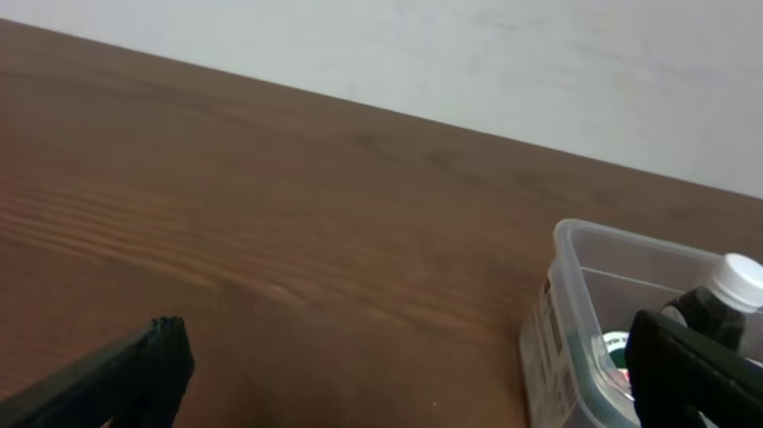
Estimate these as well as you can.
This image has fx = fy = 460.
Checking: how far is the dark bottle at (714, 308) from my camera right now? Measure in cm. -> 27.1
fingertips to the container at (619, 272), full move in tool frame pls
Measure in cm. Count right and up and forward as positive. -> 14.6, -11.8, 17.2
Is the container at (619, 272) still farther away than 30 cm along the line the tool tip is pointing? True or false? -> false
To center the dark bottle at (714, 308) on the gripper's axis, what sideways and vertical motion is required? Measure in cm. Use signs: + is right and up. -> 18.9, -11.9
